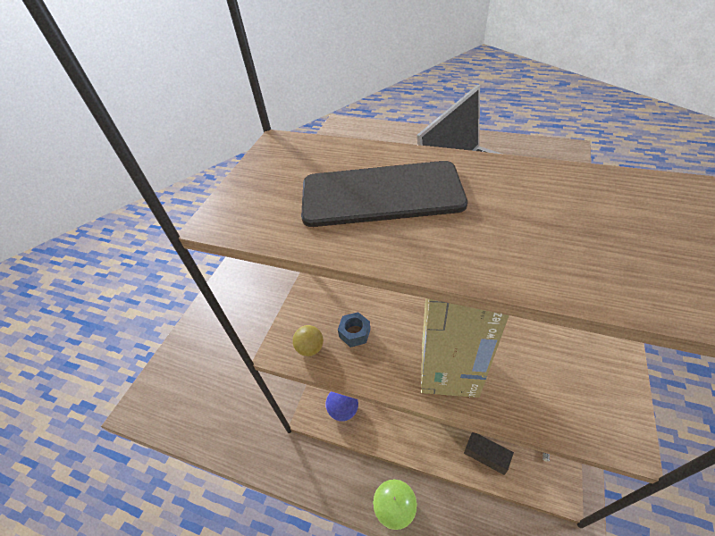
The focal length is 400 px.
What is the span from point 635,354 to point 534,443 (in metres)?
0.18

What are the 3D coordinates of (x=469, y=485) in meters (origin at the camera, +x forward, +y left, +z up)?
(0.623, -0.175, -0.339)

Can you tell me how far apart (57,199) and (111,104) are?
23.43 inches

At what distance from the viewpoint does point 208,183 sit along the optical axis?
2.48 m

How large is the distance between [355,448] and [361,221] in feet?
1.57

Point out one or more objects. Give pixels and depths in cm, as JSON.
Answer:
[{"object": "block", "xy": [489, 453], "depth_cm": 62.5}, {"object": "nut", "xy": [350, 322], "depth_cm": 54.6}, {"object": "ball", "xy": [307, 340], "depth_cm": 50.2}]

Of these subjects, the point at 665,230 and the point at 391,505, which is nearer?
the point at 665,230

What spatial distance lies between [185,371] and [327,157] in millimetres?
602

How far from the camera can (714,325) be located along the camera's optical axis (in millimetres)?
254

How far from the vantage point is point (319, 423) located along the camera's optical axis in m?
0.70

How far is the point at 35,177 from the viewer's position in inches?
80.38

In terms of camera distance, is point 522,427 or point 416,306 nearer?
point 522,427

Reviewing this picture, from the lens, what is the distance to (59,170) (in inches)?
82.26

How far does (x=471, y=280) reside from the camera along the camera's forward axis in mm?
292

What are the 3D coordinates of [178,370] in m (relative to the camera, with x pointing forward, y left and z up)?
(0.812, 0.364, -0.208)

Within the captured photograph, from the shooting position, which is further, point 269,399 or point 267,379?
point 267,379

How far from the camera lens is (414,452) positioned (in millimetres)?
661

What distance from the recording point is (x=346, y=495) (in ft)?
2.10
